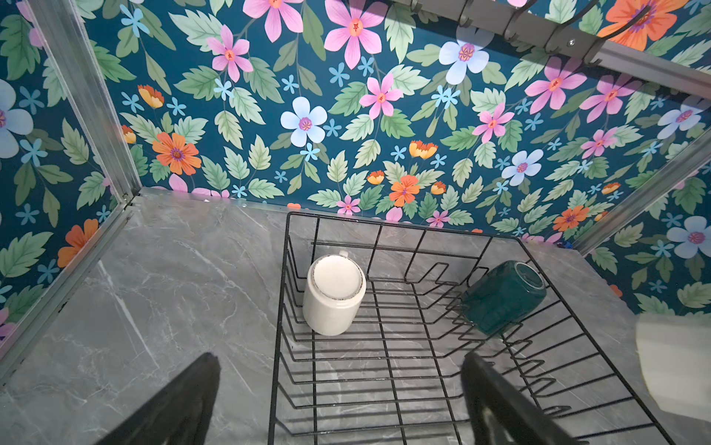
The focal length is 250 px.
Would a coin placed midway between the cream mug at pixel [334, 291] and the dark green mug at pixel [507, 292] be on the right of the dark green mug at pixel [507, 292] in the photo?
Answer: no
If the dark green mug at pixel [507, 292] were pushed sideways until it fit snugly against the cream mug at pixel [334, 291], which way would it travel in the photo, left or right?
Answer: left
